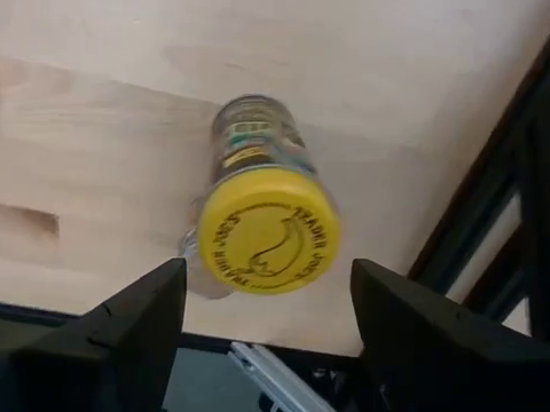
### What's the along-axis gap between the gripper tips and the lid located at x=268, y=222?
1.4 cm

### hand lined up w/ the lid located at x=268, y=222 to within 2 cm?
yes

